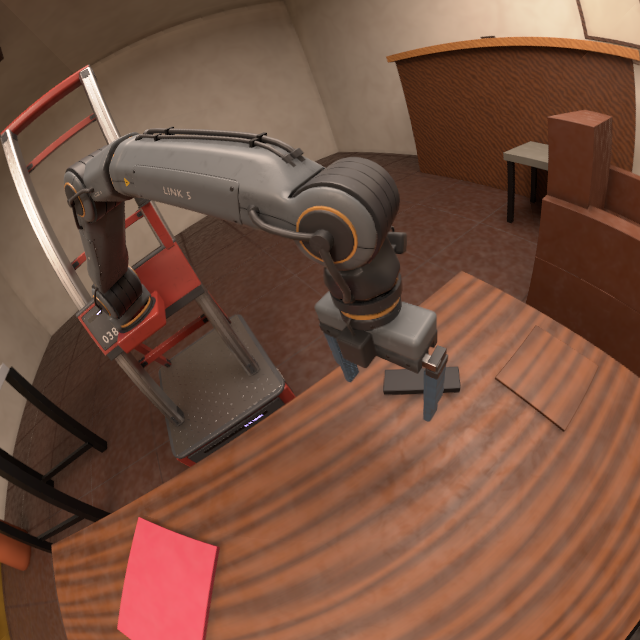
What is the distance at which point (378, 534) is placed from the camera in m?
0.348

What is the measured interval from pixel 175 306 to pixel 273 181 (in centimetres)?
78.6

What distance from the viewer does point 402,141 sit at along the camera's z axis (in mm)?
3215

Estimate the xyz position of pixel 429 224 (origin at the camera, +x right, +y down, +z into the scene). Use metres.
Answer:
(0.774, -0.675, 1.815)

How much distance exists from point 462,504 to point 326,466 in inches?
9.73

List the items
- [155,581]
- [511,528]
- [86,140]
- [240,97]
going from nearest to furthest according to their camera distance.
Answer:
[511,528], [155,581], [86,140], [240,97]

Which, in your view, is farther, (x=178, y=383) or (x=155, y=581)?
(x=178, y=383)

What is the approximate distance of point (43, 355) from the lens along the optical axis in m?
2.821

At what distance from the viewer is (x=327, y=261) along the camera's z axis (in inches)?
7.46

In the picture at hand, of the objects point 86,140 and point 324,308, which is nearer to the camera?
point 324,308

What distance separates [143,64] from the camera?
2.223 m

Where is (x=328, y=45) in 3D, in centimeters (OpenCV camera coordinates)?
(12.6, -407.7, 277.6)

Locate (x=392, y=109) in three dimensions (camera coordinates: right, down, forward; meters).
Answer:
(0.962, -2.794, 2.934)

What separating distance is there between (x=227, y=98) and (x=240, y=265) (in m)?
3.121

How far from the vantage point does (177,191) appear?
217 millimetres

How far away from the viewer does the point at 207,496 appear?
46.9 centimetres

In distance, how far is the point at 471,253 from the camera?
1.463 m

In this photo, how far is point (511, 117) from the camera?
4.585 feet

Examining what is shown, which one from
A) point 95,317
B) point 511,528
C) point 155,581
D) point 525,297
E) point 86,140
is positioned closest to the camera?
point 511,528

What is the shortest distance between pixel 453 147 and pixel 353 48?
2.278 m

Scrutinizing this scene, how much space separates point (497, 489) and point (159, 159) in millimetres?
622

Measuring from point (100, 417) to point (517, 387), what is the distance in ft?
7.213

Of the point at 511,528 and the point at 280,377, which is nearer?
the point at 511,528
